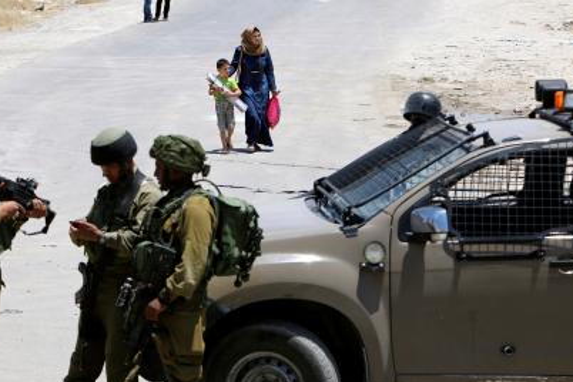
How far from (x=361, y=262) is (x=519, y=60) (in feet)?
68.3

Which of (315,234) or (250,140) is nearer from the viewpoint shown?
(315,234)

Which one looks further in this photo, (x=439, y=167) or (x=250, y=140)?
(x=250, y=140)

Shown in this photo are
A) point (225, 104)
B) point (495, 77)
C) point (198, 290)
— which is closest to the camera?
point (198, 290)

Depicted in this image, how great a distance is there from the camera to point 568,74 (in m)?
25.4

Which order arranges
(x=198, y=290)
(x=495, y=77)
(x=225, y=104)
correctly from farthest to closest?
1. (x=495, y=77)
2. (x=225, y=104)
3. (x=198, y=290)

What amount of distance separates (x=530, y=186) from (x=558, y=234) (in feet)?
1.02

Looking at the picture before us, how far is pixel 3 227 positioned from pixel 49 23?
2855 centimetres

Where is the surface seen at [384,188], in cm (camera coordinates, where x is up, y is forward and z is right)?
(1, 734, 48)

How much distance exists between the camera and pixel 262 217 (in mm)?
7587

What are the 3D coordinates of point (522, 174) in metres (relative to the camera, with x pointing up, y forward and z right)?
(0.08, 7.32, 1.14)

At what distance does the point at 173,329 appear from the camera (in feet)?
22.4

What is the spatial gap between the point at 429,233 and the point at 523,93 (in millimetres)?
17073

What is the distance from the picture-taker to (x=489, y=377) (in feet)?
23.4

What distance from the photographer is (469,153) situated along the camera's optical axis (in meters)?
7.23

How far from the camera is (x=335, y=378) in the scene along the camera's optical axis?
7119 millimetres

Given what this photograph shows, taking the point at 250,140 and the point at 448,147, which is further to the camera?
the point at 250,140

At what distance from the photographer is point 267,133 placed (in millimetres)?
18114

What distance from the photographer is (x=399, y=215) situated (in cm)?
710

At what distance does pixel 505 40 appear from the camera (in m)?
30.2

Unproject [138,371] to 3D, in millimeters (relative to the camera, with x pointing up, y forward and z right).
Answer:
(-875, 7271, -715)

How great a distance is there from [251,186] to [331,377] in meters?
8.71

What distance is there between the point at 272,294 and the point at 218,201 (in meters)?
0.57
